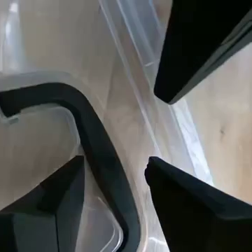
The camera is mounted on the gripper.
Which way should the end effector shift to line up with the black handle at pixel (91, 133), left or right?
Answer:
left
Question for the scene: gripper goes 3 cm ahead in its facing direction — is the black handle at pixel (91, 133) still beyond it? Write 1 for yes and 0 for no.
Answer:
0
